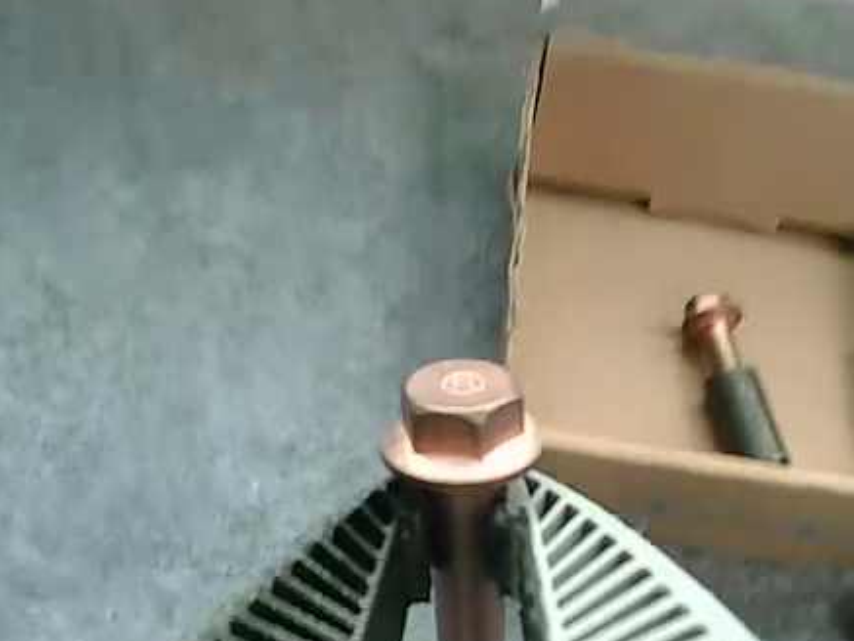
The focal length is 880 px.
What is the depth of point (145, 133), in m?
0.325
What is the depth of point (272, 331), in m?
0.289
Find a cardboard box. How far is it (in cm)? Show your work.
Pixel: (804, 196)
Opposite edges: (768, 555), (822, 81)
Apparent size = √((822 - 768)² + (555 - 81)²) = 477 px
Actual size ≈ 16.1 cm
Distance = focal length · actual size / apparent size = 880 · 16.1 / 477 = 29.7 cm
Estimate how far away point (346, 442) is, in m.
0.272
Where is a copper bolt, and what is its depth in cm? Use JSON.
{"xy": [462, 440], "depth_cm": 10.7}
